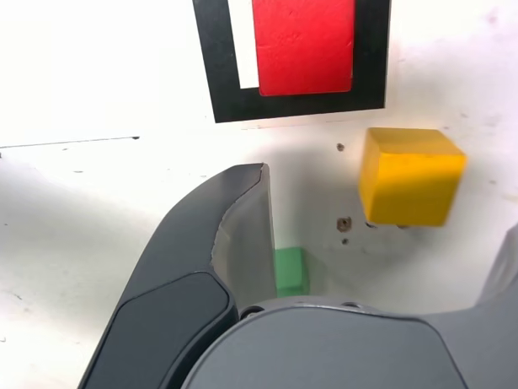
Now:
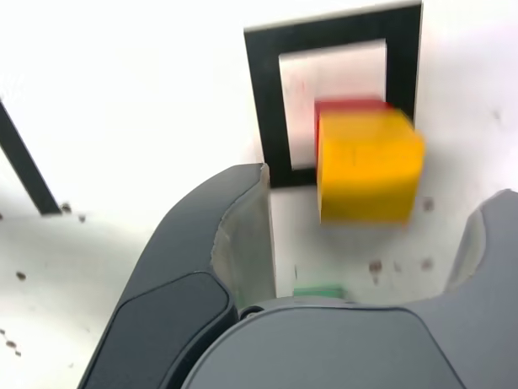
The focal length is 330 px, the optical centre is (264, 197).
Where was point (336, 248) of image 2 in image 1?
[297, 198]
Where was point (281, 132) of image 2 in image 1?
[226, 39]
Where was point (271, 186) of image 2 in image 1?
[217, 114]
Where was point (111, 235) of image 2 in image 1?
[33, 176]
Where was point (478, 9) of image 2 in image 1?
out of view
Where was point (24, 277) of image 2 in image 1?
out of view
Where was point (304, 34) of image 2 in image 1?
out of view
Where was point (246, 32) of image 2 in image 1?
out of view
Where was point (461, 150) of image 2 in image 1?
[447, 68]
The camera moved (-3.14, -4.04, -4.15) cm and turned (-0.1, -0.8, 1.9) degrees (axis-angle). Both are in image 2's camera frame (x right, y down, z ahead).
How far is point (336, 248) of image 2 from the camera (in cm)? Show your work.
In image 1: (297, 198)
Lens distortion: small
Without the rotation = (297, 198) rotated by (0.1, 0.8, -1.9) degrees = (302, 196)
Parallax in y = 196 - 248 = -52 px
Pixels from centre = 196 - 197 = -1 px
Depth = (focal length × move down - pixels from centre × move ahead) / parallax = (330 × (-4.04) - (-1) × (-4.15)) / (-52) = (-1333.2 - 4.15) / (-52) = -1337.35 / (-52) = 25.7 cm
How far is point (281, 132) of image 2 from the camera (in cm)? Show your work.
In image 1: (226, 39)
Lens distortion: small
Without the rotation = (226, 39) rotated by (0.1, 0.8, -1.9) degrees = (225, 40)
Parallax in y = 40 - 132 = -92 px
Pixels from centre = 40 - 197 = -157 px
Depth = (focal length × move down - pixels from centre × move ahead) / parallax = (330 × (-4.04) - (-157) × (-4.15)) / (-92) = (-1333.2 - 651.55) / (-92) = -1984.75 / (-92) = 21.6 cm
